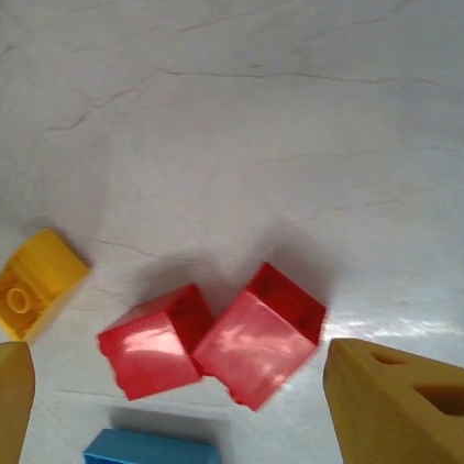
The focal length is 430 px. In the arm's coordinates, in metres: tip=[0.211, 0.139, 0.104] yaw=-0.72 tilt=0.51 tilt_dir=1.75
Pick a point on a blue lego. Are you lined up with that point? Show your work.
Blue lego: pixel (118, 446)
Going straight down, the gripper lands at: (268, 255)
Gap right in the picture ≈ -0.068 m
Gap up in the picture ≈ -0.103 m
Picture right, in the arm's axes = (cos(yaw), sin(yaw)) = (cos(-0.72), sin(-0.72)) = (0.752, -0.659)
Picture up, in the arm's axes = (-sin(yaw), cos(yaw)) = (0.659, 0.752)
Move = gap right × picture right + gap up × picture up = -0.068 × (0.752, -0.659) + (-0.103) × (0.659, 0.752) = (-0.119, -0.033) m
New position = tip + move = (0.211, 0.139) + (-0.119, -0.033) = (0.092, 0.106) m
Length of the move = √((-0.119)² + (-0.033)²) = 0.123 m
Lined up (within 0.02 m)? 0.123 ≥ 0.02, so no
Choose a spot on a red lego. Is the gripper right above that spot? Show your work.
Red lego: pixel (265, 337)
Going straight down, the gripper lands at: (268, 255)
Gap right in the picture ≈ 0.006 m
Gap up in the picture ≈ -0.022 m
Picture right, in the arm's axes = (cos(yaw), sin(yaw)) = (cos(-0.72), sin(-0.72)) = (0.752, -0.659)
Picture up, in the arm's axes = (-sin(yaw), cos(yaw)) = (0.659, 0.752)
Move = gap right × picture right + gap up × picture up = 0.006 × (0.752, -0.659) + (-0.022) × (0.659, 0.752) = (-0.010, -0.020) m
New position = tip + move = (0.211, 0.139) + (-0.010, -0.020) = (0.201, 0.119) m
Length of the move = √((-0.010)² + (-0.020)²) = 0.022 m
Lined up (within 0.02 m)? 0.022 ≥ 0.02, so no
